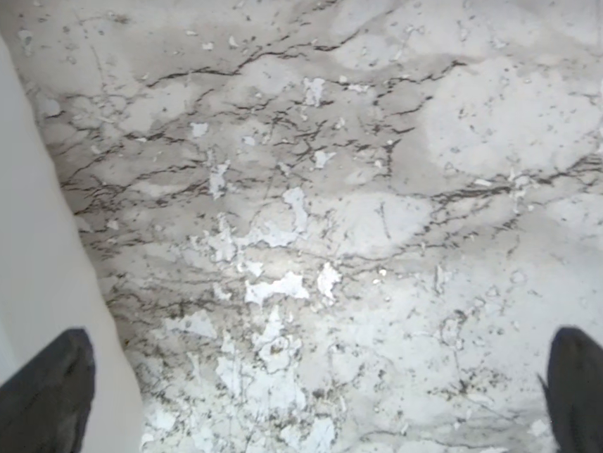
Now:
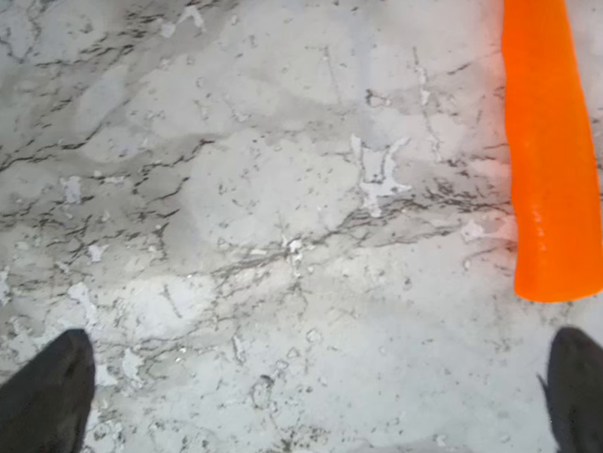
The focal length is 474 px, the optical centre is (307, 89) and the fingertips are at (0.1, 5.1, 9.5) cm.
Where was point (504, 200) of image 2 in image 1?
out of view
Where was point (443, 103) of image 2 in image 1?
out of view
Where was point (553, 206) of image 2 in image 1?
out of view
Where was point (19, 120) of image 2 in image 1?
[279, 14]
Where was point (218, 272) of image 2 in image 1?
[438, 198]
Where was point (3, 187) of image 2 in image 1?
[246, 79]
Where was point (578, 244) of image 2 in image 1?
out of view
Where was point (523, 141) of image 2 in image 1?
out of view
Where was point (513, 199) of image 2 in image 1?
out of view
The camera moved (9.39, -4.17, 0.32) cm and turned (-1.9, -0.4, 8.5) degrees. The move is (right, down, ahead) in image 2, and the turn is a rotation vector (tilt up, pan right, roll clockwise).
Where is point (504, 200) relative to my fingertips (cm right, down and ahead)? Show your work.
Match in image 1: out of view, so can't triangulate
Depth ≈ 17.6 cm
Right of the camera ≈ 7.3 cm
Down from the camera ≈ 3.9 cm
Offset = (right, down, depth) − fingertips = (7.3, 3.9, 17.6) − (0.1, 5.1, 9.5) = (7.2, -1.2, 8.1) cm
Between the fingers? no
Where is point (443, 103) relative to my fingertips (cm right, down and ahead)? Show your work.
Match in image 1: out of view, so can't triangulate
Depth ≈ 16.9 cm
Right of the camera = (x − centre x) × depth ÷ focal length = (443 − 307) × 16.9 ÷ 474 = 4.8 cm
Down from the camera = (y − centre y) × depth ÷ focal length = (103 − 89) × 16.9 ÷ 474 = 0.5 cm
Offset = (right, down, depth) − fingertips = (4.8, 0.5, 16.9) − (0.1, 5.1, 9.5) = (4.7, -4.6, 7.4) cm
Between the fingers? no
